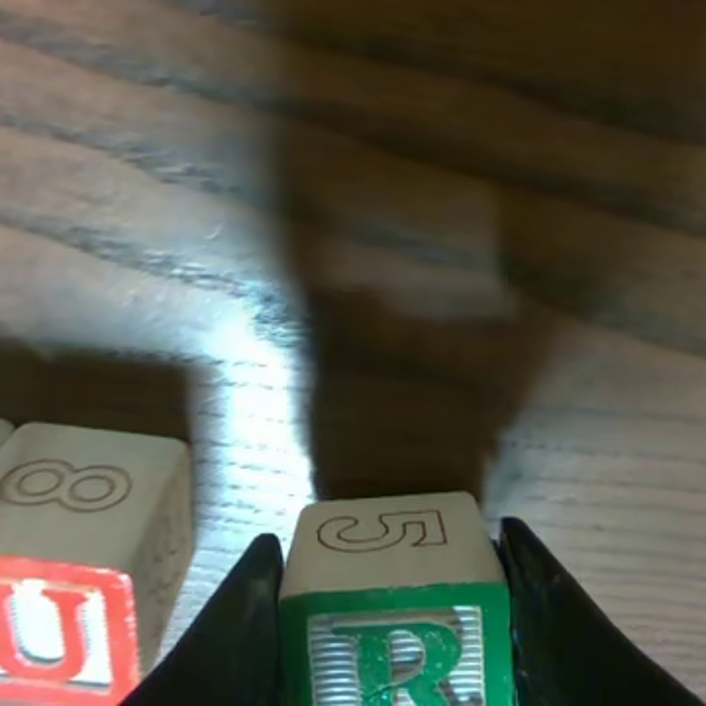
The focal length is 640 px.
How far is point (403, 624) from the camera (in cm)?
8.1
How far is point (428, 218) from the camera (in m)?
0.093
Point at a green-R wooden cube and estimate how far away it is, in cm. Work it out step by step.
Pixel: (395, 608)
Opposite edges: (280, 608), (506, 597)
Size in the image = √((506 − 280)² + (608 − 597)²) = 226 px
Physical size ≈ 2.9 cm
Distance = focal length × physical size ÷ size in the image = 640 × 2.9 ÷ 226 = 8.2 cm
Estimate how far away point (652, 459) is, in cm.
11.0
